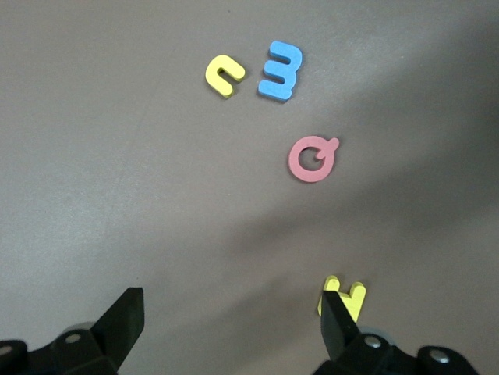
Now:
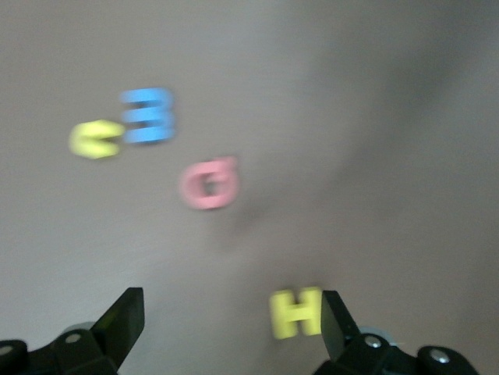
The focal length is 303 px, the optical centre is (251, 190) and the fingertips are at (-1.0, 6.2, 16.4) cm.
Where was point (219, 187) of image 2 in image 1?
[316, 163]
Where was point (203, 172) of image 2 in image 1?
[308, 145]
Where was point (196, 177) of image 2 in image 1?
[301, 148]
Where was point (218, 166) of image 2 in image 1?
[321, 143]
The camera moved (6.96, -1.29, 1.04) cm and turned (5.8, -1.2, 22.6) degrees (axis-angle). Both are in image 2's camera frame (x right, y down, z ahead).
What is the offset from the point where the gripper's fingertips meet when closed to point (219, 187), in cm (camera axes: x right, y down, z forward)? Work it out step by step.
In image 1: (316, 163)
Lens distortion: small
Without the rotation = (316, 163) rotated by (-5.8, 1.2, -22.6) degrees = (313, 169)
Disparity in x = 313 - 219 = 94 px
Pixels from centre = 313 - 251 = 62 px
Depth = (focal length * move right - pixels from centre * move ahead) / disparity = (303 * 6.96 - 62 * 1.04) / 94 = (2108.88 - 64.48) / 94 = 2044.4 / 94 = 21.7 cm
Right of the camera = (x - centre x) * depth / focal length = (219 - 251) * 21.7 / 303 = -2.3 cm
Down from the camera = (y - centre y) * depth / focal length = (187 - 190) * 21.7 / 303 = -0.2 cm
From the fingertips = (right, down, depth) - fingertips = (-2.3, -0.2, 21.7) - (-1.0, 6.2, 16.4) = (-1.3, -6.4, 5.3) cm
Between the fingers? no
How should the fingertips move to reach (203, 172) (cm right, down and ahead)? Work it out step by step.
In image 1: (308, 145)
Lens distortion: small
Without the rotation = (308, 145) rotated by (-5.8, 1.2, -22.6) degrees = (298, 156)
Disparity in x = 298 - 203 = 95 px
Pixels from centre = 298 - 251 = 47 px
Depth = (focal length * move right - pixels from centre * move ahead) / disparity = (303 * 6.96 - 47 * 1.04) / 95 = (2108.88 - 48.88) / 95 = 2060 / 95 = 21.7 cm
Right of the camera = (x - centre x) * depth / focal length = (203 - 251) * 21.7 / 303 = -3.4 cm
Down from the camera = (y - centre y) * depth / focal length = (172 - 190) * 21.7 / 303 = -1.3 cm
From the fingertips = (right, down, depth) - fingertips = (-3.4, -1.3, 21.7) - (-1.0, 6.2, 16.4) = (-2.4, -7.5, 5.3) cm
Between the fingers? no
